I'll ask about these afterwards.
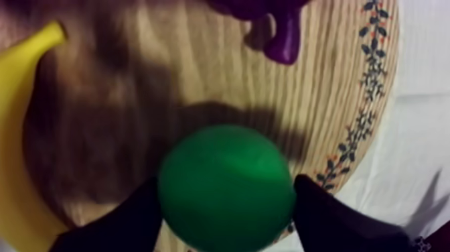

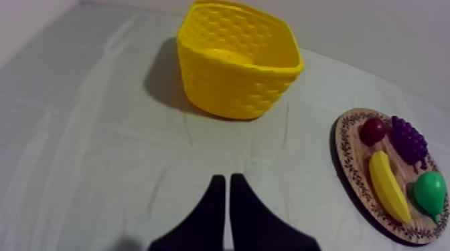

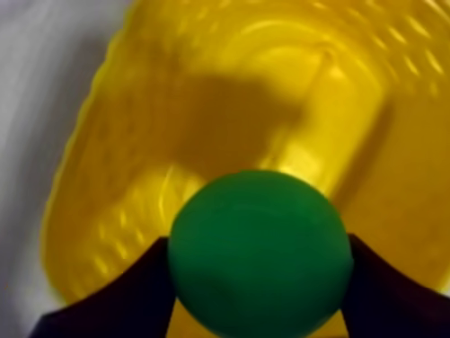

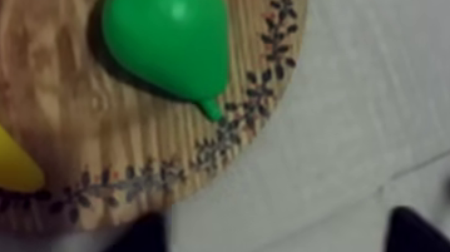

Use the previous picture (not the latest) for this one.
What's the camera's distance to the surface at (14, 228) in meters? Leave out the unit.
0.275

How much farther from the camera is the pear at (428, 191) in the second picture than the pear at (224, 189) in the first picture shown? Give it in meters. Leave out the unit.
0.248

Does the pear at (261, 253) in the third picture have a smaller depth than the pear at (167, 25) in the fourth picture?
Yes.

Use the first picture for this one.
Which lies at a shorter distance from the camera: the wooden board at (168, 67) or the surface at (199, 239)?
surface at (199, 239)

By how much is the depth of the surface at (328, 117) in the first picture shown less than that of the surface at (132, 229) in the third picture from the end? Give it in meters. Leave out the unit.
0.101

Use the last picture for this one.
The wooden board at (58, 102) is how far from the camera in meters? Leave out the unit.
0.274

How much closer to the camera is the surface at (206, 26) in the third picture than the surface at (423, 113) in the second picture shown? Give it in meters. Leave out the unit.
0.446

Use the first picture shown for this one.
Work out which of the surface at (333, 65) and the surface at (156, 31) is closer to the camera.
surface at (156, 31)

